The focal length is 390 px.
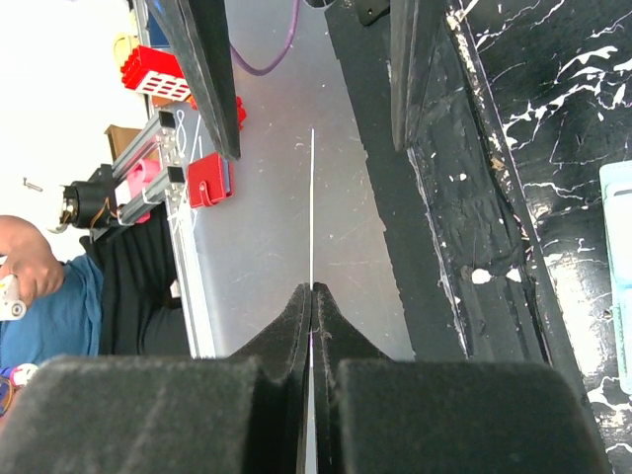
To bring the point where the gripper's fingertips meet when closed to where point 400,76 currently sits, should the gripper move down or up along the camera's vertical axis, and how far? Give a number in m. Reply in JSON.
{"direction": "up", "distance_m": 0.069}

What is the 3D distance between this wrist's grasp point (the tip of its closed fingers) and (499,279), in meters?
0.24

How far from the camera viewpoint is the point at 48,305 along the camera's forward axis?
81.6cm

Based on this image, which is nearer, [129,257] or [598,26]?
[598,26]

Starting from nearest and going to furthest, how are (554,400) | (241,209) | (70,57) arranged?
(554,400)
(241,209)
(70,57)

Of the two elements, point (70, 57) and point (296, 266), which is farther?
point (70, 57)

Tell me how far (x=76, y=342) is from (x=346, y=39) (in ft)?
2.67

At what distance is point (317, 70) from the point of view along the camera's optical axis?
463 millimetres

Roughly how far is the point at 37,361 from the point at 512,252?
0.85 meters

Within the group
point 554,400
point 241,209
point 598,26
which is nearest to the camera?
point 554,400

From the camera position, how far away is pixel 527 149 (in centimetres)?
31.0

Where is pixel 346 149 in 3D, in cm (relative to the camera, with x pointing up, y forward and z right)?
(10.3, 43.8, 3.3)

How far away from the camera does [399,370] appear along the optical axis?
33 mm

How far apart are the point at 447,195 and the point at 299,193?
0.20 m

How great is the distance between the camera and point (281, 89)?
50.7cm

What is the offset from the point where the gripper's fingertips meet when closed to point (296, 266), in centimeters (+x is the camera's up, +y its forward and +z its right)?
(-1.3, 35.4, -2.4)

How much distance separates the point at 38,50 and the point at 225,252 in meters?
2.16

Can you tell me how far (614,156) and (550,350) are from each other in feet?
0.51

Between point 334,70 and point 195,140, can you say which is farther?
point 195,140

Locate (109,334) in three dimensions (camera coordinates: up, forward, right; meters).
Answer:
(-0.208, 0.857, -0.463)

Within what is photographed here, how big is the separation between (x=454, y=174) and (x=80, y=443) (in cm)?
36.6

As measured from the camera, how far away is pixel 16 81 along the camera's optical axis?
190.0 cm

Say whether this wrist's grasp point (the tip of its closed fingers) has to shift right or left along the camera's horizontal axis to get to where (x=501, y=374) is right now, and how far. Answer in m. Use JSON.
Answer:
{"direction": "right", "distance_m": 0.017}

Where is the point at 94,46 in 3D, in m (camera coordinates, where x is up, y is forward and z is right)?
(1.132, 2.232, -1.296)

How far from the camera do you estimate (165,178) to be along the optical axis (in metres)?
0.70

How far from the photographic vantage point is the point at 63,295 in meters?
0.84

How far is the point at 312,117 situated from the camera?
471 mm
